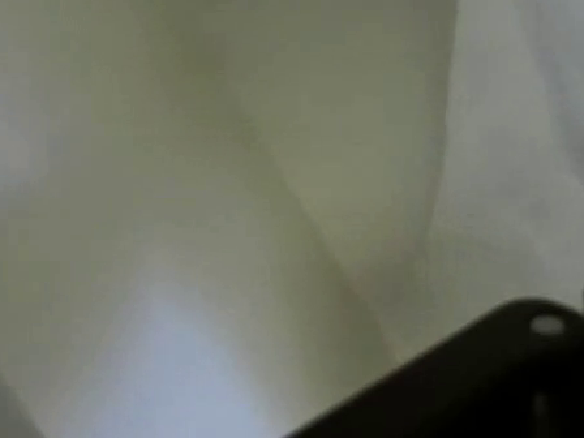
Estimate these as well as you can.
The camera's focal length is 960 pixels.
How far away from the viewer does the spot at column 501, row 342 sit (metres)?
0.116 m

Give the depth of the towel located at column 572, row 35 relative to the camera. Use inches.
5.4 in

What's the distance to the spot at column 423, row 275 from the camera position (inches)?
11.4 in

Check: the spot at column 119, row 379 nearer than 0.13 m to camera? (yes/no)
no

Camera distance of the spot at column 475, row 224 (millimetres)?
274 mm

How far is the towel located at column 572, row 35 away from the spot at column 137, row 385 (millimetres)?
103 mm

